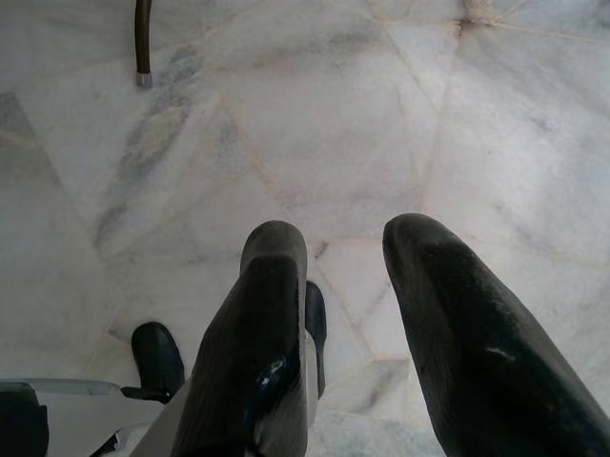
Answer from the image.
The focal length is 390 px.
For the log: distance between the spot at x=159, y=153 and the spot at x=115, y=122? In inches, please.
3.8 inches.

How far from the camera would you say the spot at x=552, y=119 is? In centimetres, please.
64.5 centimetres.

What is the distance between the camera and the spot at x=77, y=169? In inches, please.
26.1 inches.

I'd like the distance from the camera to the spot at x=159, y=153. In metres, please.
0.658 metres.

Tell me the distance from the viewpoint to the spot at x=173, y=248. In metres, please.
0.648 metres.

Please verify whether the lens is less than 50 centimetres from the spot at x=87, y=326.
Nope.

